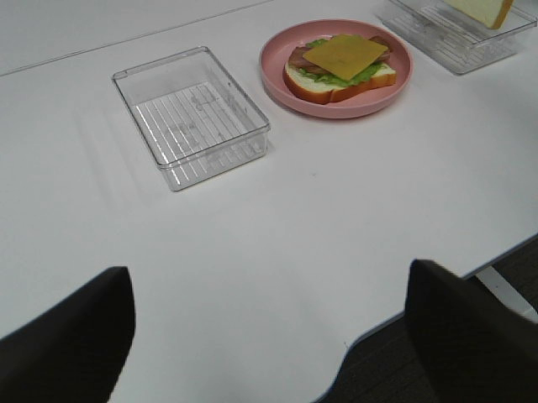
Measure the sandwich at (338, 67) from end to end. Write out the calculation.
True size ~ 15.0 cm
Endpoints: (284, 81), (390, 54)
Size in pixels = sqrt((390 - 284)**2 + (81 - 54)**2) = 109 px
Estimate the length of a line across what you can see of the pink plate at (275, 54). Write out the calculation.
True size ~ 20.4 cm
Endpoints: (261, 68), (412, 68)
Size in pixels = 412 - 261 = 151 px
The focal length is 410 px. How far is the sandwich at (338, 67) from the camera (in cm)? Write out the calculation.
Distance from the camera = focal length * true size / size in pixels = 410 * 15.0 / 109 = 56.4 cm
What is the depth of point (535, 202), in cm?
44.3
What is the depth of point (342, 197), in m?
0.454
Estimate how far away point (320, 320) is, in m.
0.365
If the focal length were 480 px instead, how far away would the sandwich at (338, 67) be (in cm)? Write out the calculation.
Distance from the camera = focal length * true size / size in pixels = 480 * 15.0 / 109 = 66.1 cm
